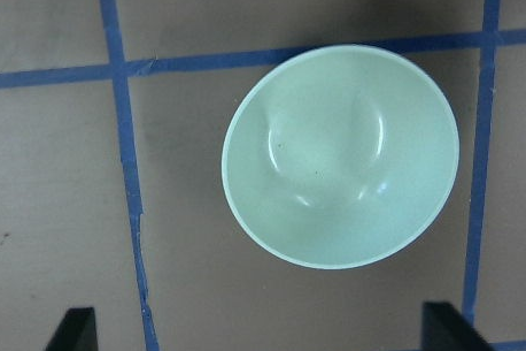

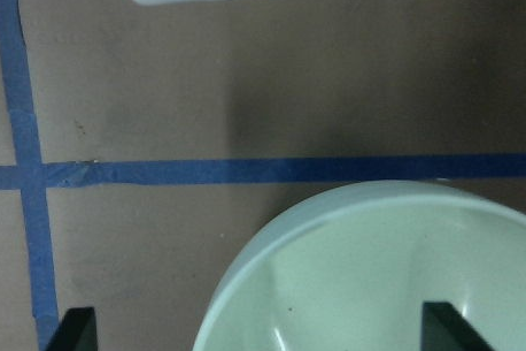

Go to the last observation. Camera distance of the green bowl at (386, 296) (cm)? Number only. 21.7
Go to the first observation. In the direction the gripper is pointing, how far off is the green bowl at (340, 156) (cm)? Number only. 20.1
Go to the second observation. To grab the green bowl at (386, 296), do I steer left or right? right
